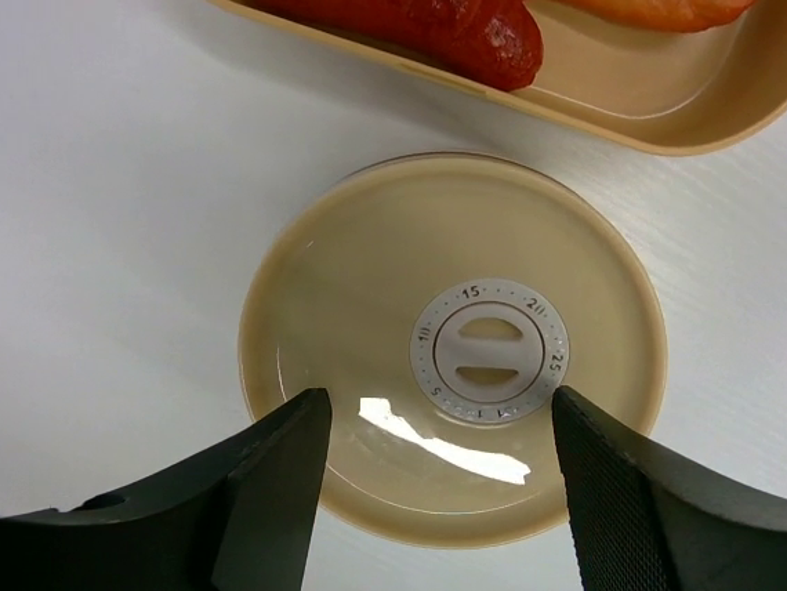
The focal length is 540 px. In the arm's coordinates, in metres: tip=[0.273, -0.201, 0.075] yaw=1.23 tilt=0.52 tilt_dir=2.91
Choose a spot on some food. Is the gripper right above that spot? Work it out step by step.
Food: pixel (486, 40)
Where the gripper would land: (437, 399)
Offset right in the image ≈ 0.013 m
Offset up in the image ≈ 0.095 m
Image right, in the arm's axes = (cos(yaw), sin(yaw)) = (cos(1.23), sin(1.23)) = (0.334, 0.942)
Image up, in the arm's axes = (-sin(yaw), cos(yaw)) = (-0.942, 0.334)
Move = offset right × image right + offset up × image up = 0.013 × (0.334, 0.942) + 0.095 × (-0.942, 0.334) = (-0.085, 0.044) m
New position = tip + move = (0.273, -0.201) + (-0.085, 0.044) = (0.188, -0.157) m
Length of the move = √((-0.085)² + 0.044²) = 0.096 m
Lined up (within 0.02 m)? 0.096 ≥ 0.02, so no
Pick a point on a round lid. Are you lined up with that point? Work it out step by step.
Round lid: pixel (449, 289)
Where the gripper would land: (437, 399)
Offset right in the image ≈ 0.004 m
Offset up in the image ≈ 0.032 m
Image right, in the arm's axes = (cos(yaw), sin(yaw)) = (cos(1.23), sin(1.23)) = (0.334, 0.942)
Image up, in the arm's axes = (-sin(yaw), cos(yaw)) = (-0.942, 0.334)
Move = offset right × image right + offset up × image up = 0.004 × (0.334, 0.942) + 0.032 × (-0.942, 0.334) = (-0.029, 0.014) m
New position = tip + move = (0.273, -0.201) + (-0.029, 0.014) = (0.244, -0.187) m
Length of the move = √((-0.029)² + 0.014²) = 0.032 m
Lined up (within 0.02 m)? 0.032 ≥ 0.02, so no
